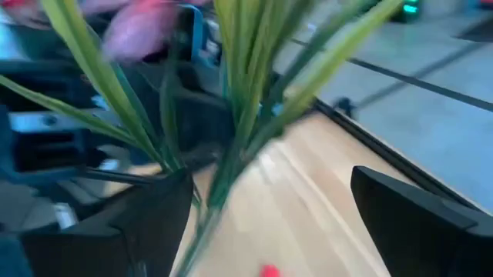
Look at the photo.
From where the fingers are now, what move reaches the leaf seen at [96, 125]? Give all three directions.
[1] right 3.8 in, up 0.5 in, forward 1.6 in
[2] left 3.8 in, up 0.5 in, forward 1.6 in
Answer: 2
